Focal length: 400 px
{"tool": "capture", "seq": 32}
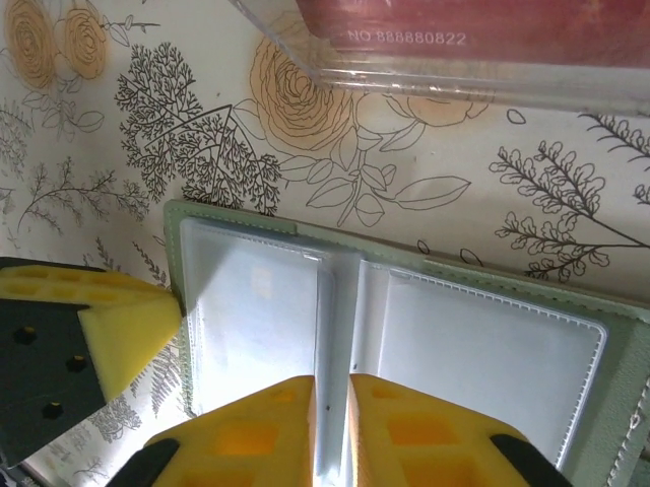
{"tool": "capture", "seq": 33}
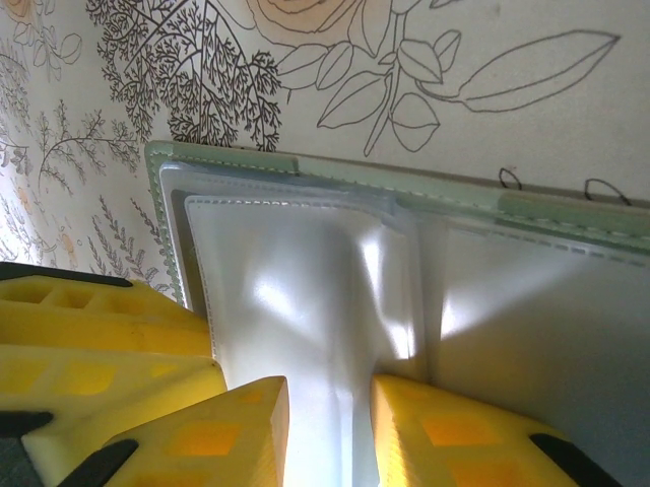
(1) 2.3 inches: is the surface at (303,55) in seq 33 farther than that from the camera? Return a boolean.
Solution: True
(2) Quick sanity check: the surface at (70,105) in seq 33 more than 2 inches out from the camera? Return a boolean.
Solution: True
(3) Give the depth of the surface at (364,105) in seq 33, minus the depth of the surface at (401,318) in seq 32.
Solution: -1.6 inches
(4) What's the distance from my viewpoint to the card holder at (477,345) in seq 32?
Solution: 4.1 inches
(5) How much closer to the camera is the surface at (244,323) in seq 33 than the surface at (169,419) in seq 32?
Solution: 4.2 inches
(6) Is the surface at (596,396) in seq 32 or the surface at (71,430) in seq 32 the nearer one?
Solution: The surface at (596,396) in seq 32
